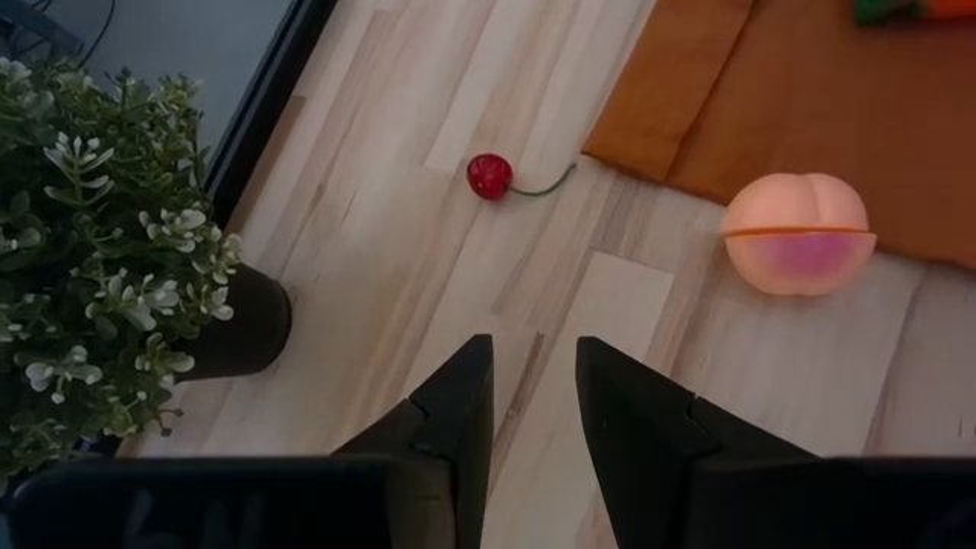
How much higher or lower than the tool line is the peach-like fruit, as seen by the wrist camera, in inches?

up 0.3in

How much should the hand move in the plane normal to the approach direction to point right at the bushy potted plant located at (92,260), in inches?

left 5.7in and up 0.2in

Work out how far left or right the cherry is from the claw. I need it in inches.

left 0.5in

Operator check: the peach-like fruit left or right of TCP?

right

